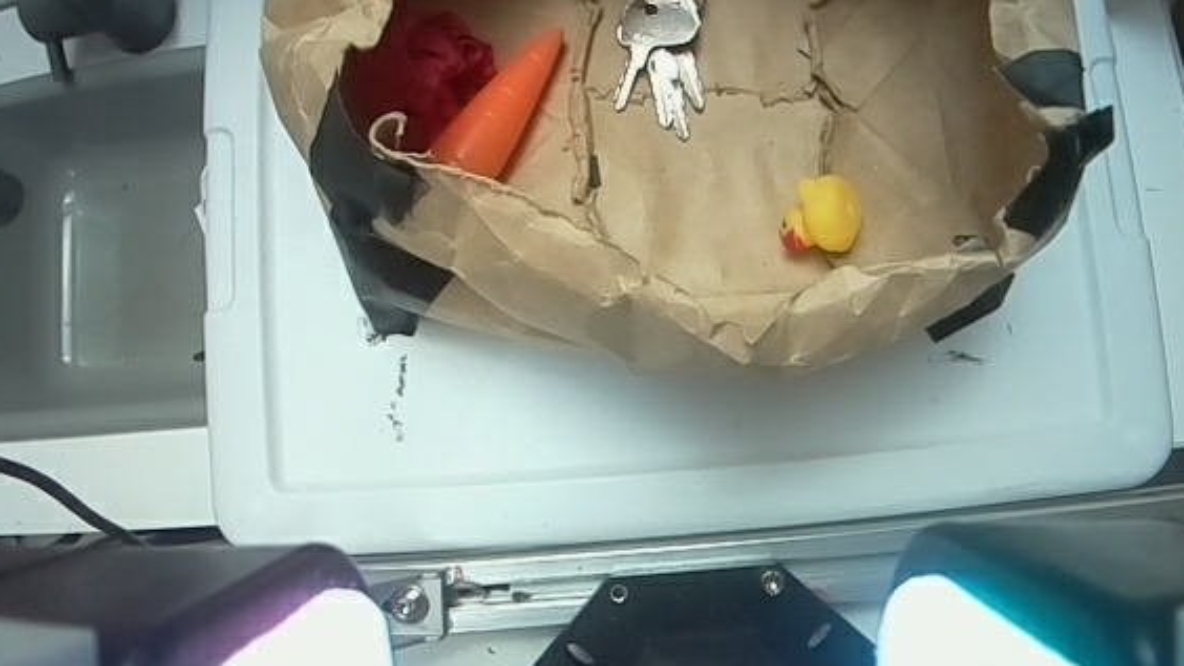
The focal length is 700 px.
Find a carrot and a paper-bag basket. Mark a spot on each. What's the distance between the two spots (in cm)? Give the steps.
Carrot: at (502, 108), depth: about 28.7 cm
Paper-bag basket: at (666, 301), depth: about 18.0 cm
Offset in the image plane: about 10.5 cm
Depth offset = 28.7 - 18.0 = 10.7 cm
Straight-line distance = sqrt(offset in the image plane^2 + depth offset^2) = sqrt(10.5^2 + 10.7^2) = 15.0 cm
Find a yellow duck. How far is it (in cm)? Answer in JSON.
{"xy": [821, 215], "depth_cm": 28.0}
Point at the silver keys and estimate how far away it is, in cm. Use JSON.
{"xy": [662, 38], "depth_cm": 30.3}
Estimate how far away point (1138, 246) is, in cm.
29.5
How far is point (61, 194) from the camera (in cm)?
36.6
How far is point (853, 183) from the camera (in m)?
0.300
